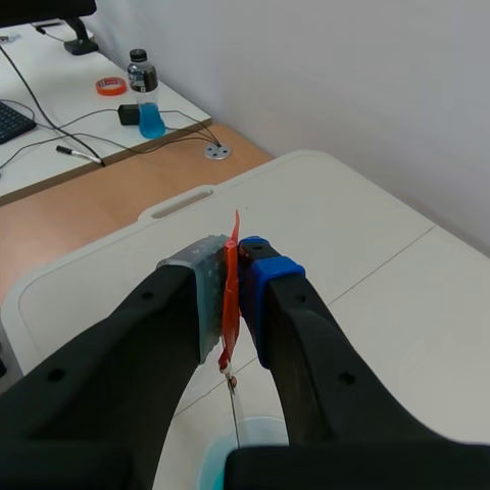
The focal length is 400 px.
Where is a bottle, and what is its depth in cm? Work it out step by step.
Pixel: (142, 76)
Endpoints: (138, 49), (153, 138)
Size in the image = sqrt((153 - 138)^2 + (138 - 49)^2) = 90 px
Physical size ≈ 22.8 cm
Distance = focal length * physical size / size in the image = 400 * 22.8 / 90 = 101.3 cm
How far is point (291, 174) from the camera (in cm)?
66.4
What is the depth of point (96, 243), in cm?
54.0
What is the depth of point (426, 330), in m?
0.472
